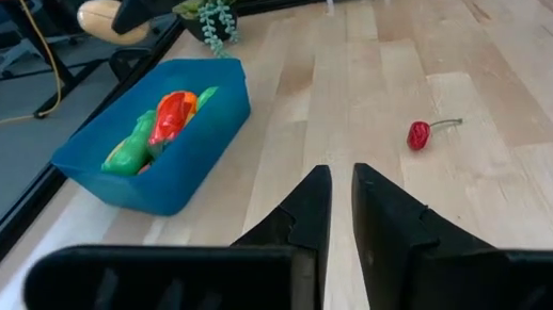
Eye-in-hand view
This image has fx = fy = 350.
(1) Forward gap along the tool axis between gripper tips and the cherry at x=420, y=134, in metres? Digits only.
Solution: 0.199
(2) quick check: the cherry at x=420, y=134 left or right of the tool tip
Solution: right
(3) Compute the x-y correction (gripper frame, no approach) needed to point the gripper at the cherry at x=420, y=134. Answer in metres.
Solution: right: 0.090 / down: 0.065
